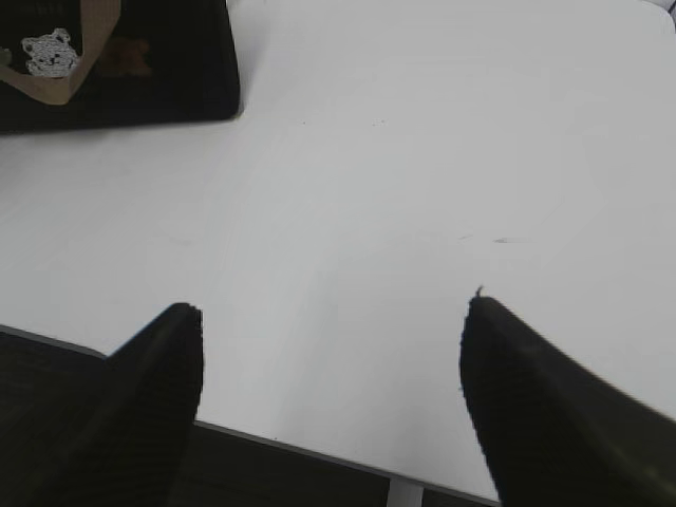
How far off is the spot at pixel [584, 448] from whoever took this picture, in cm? approx. 6.9 centimeters
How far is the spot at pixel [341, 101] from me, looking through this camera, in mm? approx. 457 millimeters
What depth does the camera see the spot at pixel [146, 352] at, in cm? approx. 9.3 centimeters
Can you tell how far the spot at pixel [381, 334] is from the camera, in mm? approx. 341 millimeters
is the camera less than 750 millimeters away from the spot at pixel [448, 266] yep
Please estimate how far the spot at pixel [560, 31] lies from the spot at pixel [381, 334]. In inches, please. approx. 15.2 inches
